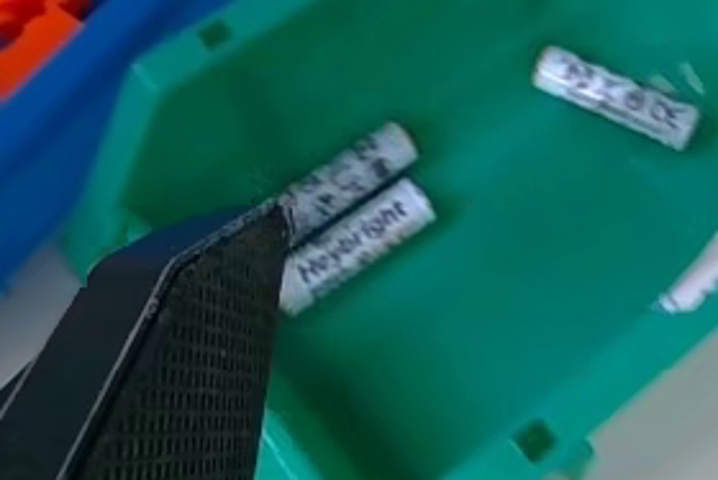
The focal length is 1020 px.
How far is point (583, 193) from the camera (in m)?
0.270
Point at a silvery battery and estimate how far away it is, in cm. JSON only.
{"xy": [385, 152], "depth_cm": 26.5}
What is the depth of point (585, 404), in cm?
18.7
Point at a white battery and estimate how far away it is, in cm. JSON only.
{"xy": [665, 119], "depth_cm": 26.9}
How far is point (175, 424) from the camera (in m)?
0.071
